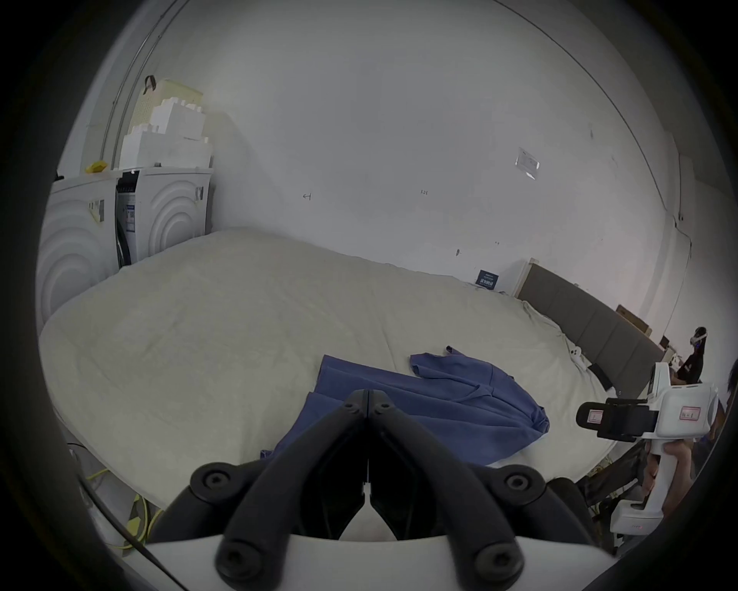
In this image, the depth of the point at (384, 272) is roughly 41.0 inches.
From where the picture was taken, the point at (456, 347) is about 23.3 inches away.
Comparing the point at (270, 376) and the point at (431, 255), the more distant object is the point at (431, 255).
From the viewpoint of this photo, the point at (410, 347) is 21.2 inches away.
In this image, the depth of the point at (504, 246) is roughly 52.0 inches.
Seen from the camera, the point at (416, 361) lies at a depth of 18.9 inches.
